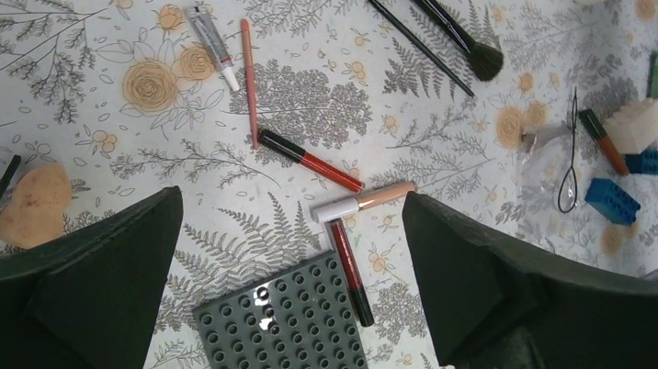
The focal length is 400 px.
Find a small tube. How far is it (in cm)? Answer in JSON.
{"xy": [199, 17], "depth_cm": 30.4}
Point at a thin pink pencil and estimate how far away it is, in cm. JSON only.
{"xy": [245, 24], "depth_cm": 32.1}
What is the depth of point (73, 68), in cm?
28.0
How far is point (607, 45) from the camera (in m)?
0.482
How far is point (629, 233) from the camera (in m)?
0.503
